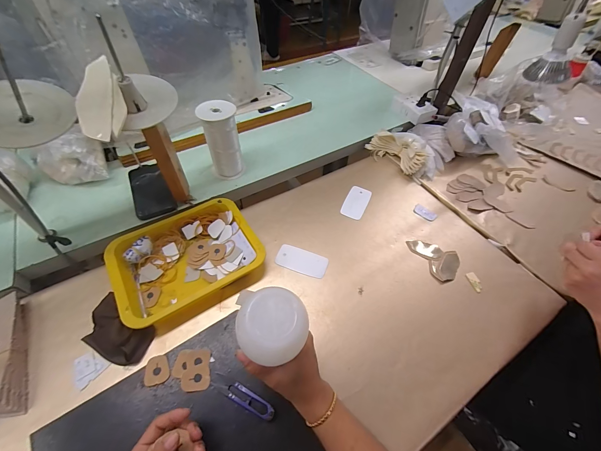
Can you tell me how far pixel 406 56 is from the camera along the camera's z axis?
1.035m

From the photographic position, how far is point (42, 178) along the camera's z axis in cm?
60.1

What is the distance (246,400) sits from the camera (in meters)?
0.383

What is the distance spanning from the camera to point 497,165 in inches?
29.30

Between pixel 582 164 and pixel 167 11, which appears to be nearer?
pixel 167 11

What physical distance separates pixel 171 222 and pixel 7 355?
303 millimetres

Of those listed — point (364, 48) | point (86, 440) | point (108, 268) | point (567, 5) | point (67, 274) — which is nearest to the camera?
point (86, 440)

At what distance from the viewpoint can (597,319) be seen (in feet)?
1.316

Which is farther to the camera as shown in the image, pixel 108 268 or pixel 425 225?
pixel 425 225

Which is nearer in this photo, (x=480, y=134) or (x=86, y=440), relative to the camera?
(x=86, y=440)

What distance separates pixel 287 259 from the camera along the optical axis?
0.552 m

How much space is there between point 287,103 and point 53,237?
0.646m

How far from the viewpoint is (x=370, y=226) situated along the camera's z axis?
1.984ft

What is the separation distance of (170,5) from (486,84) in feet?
3.097

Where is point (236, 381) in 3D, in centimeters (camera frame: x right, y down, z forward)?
(-9.4, 22.9, 39.6)

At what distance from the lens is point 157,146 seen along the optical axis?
474mm

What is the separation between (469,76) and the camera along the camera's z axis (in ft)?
3.135

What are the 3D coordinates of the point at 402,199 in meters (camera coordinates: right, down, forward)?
(0.252, -0.064, 0.660)

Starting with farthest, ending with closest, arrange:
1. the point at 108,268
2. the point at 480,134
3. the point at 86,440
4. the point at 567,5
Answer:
the point at 567,5 > the point at 480,134 > the point at 108,268 > the point at 86,440

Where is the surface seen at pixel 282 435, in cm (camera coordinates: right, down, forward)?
(-2.5, 28.1, 36.0)

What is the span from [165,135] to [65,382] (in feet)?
1.379

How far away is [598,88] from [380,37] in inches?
32.80

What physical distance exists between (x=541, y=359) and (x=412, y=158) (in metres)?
0.492
